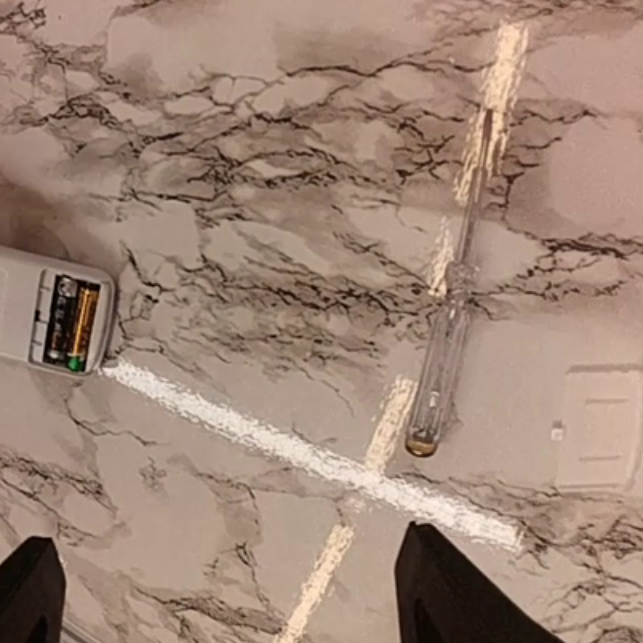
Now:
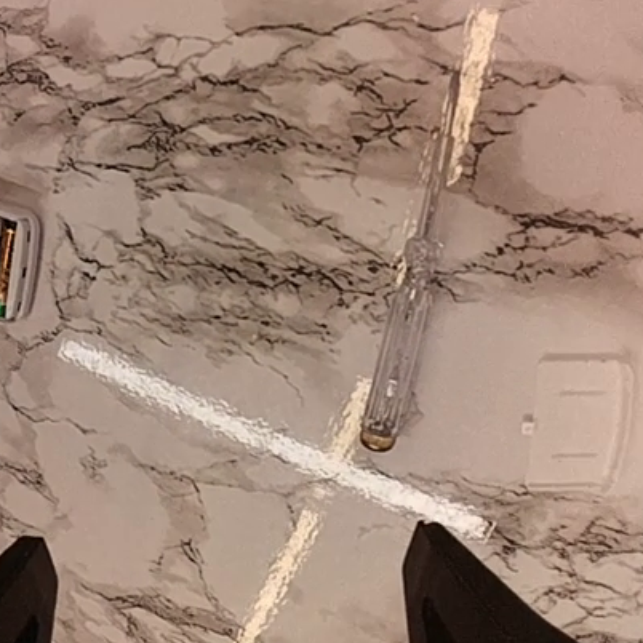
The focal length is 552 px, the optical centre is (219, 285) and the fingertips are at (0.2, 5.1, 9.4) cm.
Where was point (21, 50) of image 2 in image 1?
[81, 85]
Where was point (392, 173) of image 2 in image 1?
[432, 204]
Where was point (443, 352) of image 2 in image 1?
[480, 366]
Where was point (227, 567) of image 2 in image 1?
[280, 568]
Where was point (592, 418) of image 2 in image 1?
[616, 423]
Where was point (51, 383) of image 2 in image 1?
[113, 398]
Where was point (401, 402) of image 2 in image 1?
[442, 412]
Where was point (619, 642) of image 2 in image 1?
out of view
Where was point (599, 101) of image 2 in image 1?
[618, 133]
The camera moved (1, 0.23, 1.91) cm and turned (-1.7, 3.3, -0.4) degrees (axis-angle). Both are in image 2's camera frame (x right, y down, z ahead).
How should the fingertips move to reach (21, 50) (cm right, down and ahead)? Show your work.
Same point in image 1: (81, 85)
Lens distortion: too large to triangulate
Estimated depth ≈ 23.5 cm
Right of the camera ≈ -9.4 cm
Down from the camera ≈ -11.2 cm
Offset = (right, down, depth) − fingertips = (-9.4, -11.2, 23.5) − (0.2, 5.1, 9.4) = (-9.6, -16.3, 14.1) cm
Would the fingertips close on that exact spot? no
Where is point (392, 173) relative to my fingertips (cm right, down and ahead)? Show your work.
Same point in image 1: (432, 204)
Lens distortion: too large to triangulate
Estimated depth ≈ 17.9 cm
Right of the camera ≈ 5.9 cm
Down from the camera ≈ -3.8 cm
Offset = (right, down, depth) − fingertips = (5.9, -3.8, 17.9) − (0.2, 5.1, 9.4) = (5.7, -8.9, 8.5) cm
Would the fingertips close on that exact spot? no
